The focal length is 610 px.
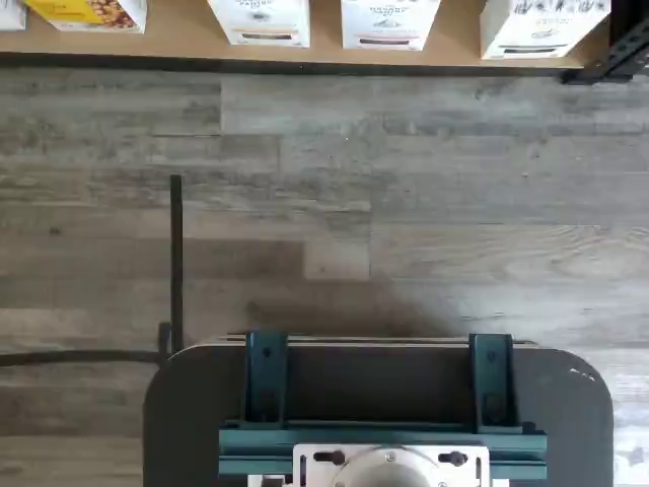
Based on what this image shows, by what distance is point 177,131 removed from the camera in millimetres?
1005

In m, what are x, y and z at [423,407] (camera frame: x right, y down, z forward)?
(0.095, 0.160, 0.644)

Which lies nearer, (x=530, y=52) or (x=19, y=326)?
(x=530, y=52)

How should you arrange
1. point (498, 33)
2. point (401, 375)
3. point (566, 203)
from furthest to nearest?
point (566, 203) → point (498, 33) → point (401, 375)

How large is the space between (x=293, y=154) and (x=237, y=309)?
27.1 cm

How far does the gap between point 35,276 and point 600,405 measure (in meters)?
0.865

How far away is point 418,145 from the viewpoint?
0.994 meters

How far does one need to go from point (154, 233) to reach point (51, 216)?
173mm

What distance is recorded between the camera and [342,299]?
0.998 metres

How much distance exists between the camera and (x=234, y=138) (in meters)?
1.002

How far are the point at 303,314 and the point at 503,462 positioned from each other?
0.493 metres

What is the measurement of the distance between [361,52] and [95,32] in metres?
0.404

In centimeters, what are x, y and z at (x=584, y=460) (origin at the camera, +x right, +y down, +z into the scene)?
(26.3, 21.5, 64.4)

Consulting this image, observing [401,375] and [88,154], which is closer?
[401,375]

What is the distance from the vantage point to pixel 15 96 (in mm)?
1011

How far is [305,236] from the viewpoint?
0.999 m

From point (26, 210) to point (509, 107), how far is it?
807mm

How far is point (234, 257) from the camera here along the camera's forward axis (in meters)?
1.004

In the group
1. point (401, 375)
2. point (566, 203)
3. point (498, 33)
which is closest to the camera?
point (401, 375)

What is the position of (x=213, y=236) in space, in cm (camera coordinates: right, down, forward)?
(-19.7, -2.9, 100.5)

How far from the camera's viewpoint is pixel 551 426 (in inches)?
25.38

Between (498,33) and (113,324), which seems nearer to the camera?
(498,33)

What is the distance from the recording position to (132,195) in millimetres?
1010
